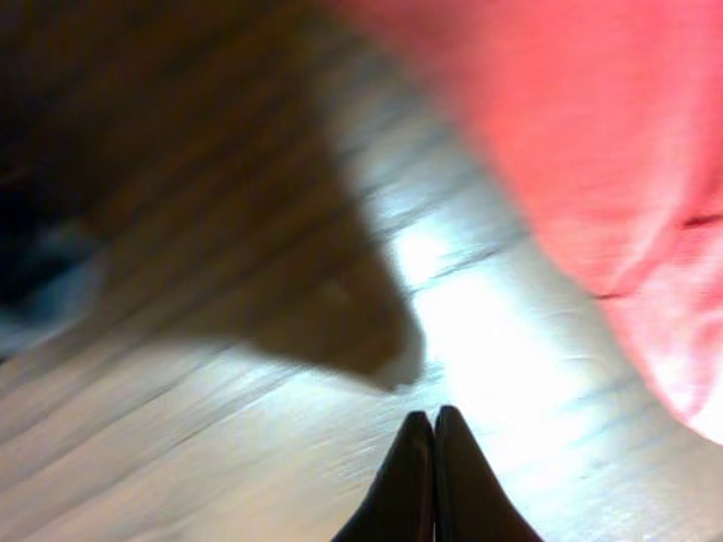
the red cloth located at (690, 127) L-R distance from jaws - Right by 38 mm.
